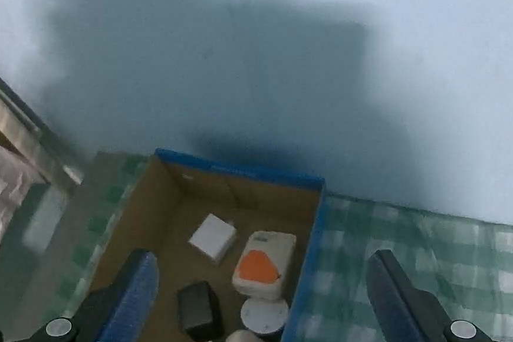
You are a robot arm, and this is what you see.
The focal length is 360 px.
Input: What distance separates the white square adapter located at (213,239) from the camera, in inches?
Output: 18.6in.
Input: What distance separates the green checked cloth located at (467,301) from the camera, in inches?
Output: 15.5in.
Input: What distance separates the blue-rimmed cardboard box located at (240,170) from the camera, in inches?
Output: 17.2in.
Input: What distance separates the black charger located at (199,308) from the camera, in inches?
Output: 15.7in.
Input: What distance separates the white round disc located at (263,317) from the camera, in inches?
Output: 15.7in.
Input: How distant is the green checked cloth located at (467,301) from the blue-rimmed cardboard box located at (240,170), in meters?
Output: My estimate is 0.341m.
